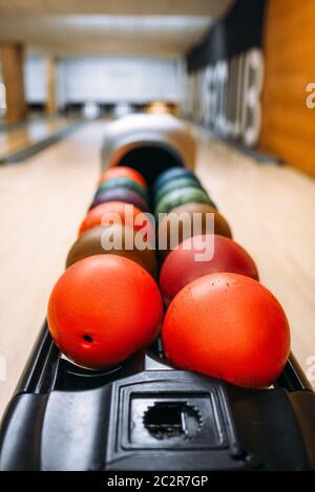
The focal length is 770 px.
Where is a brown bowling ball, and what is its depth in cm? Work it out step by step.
Position in the image: (97, 249)
Edges: (76, 241), (154, 254)
Span in the image = √((154 − 76)² + (254 − 241)²) = 79 px
True span ≈ 23.1 cm
Depth = focal length × true span ÷ span in the image = 770 × 23.1 ÷ 79 = 225.2 cm
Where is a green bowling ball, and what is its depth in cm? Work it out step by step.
Position in the image: (182, 199)
Edges: (156, 205), (207, 193)
Span in the image = √((207 − 156)² + (205 − 193)²) = 52 px
True span ≈ 18.2 cm
Depth = focal length × true span ÷ span in the image = 770 × 18.2 ÷ 52 = 269.5 cm
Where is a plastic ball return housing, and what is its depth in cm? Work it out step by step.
Position in the image: (148, 144)
Edges: (104, 143), (195, 145)
Span in the image = √((195 − 104)² + (145 − 143)²) = 91 px
True span ≈ 41.9 cm
Depth = focal length × true span ÷ span in the image = 770 × 41.9 ÷ 91 = 354.5 cm
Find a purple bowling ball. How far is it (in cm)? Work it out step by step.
Position in the image: (120, 197)
Edges: (95, 196), (145, 201)
Span in the image = √((145 − 95)² + (201 − 196)²) = 50 px
True span ≈ 18.1 cm
Depth = focal length × true span ÷ span in the image = 770 × 18.1 ÷ 50 = 278.7 cm
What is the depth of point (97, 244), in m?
2.190
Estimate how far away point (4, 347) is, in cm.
223.7
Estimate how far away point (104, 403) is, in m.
1.664
